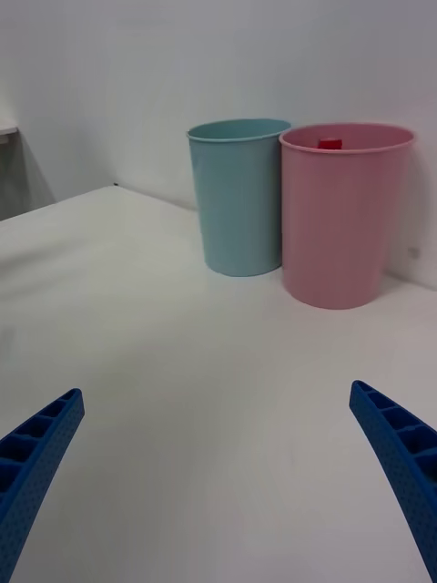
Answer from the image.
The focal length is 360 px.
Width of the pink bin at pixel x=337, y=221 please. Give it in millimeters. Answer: 141 millimeters.
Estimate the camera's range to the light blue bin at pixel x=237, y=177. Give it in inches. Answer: 19.8 inches.
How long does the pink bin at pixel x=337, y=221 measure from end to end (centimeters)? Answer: 26.3 centimeters.
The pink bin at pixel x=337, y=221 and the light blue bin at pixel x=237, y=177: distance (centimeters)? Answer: 15.6 centimeters.
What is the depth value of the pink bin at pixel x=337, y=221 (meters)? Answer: 0.436 meters.
